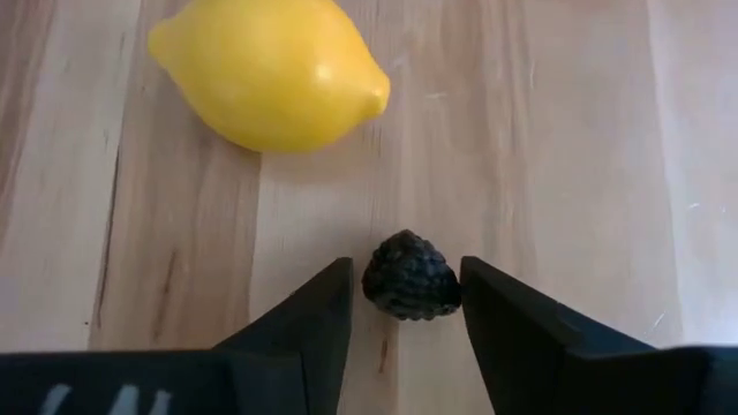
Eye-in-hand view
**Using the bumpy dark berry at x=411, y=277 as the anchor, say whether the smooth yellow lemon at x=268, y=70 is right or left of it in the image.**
left

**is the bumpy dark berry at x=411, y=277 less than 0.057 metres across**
yes

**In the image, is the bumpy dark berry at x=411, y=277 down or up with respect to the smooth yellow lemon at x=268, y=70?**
down

